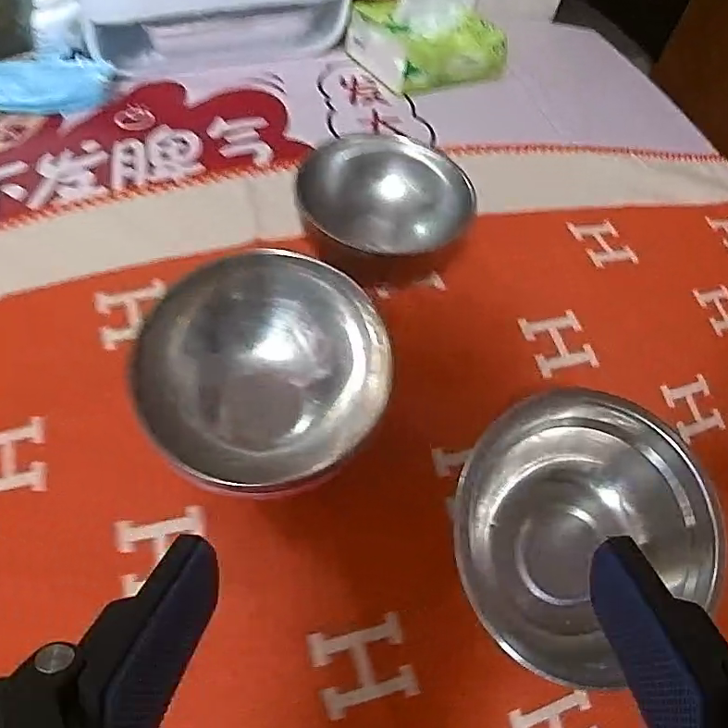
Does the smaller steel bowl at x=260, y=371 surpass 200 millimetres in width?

no

